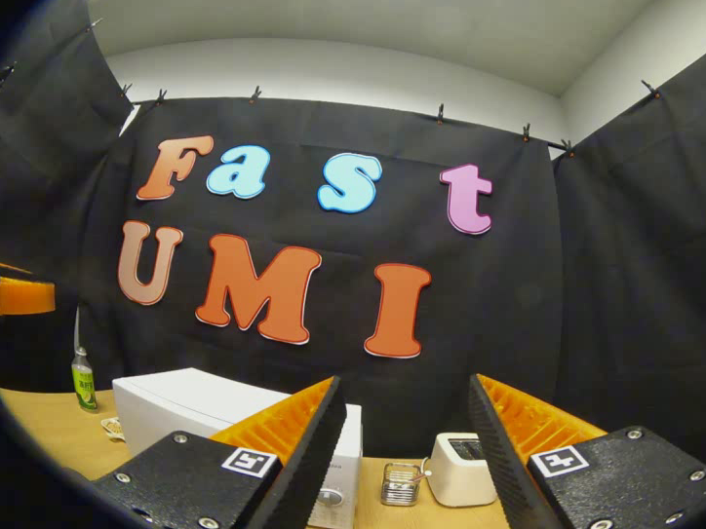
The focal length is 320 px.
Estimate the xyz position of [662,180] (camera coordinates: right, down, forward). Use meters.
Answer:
(0.837, -0.246, 0.493)

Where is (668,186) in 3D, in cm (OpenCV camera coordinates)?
(83.2, -22.1, 47.2)

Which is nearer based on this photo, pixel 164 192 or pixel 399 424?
pixel 399 424

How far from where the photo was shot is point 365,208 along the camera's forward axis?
878mm

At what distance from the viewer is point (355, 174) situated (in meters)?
0.907

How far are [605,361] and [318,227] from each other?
3.017ft

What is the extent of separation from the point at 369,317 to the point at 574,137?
185.6 cm

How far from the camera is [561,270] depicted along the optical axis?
82.6 cm

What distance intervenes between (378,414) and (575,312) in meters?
0.678

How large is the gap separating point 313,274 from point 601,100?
1.978 meters

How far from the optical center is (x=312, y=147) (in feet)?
3.083

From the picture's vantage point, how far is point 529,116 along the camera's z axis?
5.330ft

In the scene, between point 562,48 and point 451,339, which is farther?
point 562,48

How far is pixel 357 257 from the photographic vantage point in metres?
0.842

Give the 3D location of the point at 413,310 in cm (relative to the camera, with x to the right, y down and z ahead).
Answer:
(16.0, 14.1, 80.9)

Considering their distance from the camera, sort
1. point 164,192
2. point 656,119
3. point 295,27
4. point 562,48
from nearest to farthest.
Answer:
point 656,119 < point 164,192 < point 562,48 < point 295,27

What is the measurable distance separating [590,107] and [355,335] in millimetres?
2027

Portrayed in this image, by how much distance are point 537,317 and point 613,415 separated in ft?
1.399

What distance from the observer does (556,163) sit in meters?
1.010

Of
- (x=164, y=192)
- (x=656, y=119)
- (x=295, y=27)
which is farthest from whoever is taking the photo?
(x=295, y=27)

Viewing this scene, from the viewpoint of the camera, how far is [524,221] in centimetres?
87.1

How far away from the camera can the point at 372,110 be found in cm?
99.0

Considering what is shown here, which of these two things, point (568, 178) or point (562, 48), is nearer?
point (568, 178)
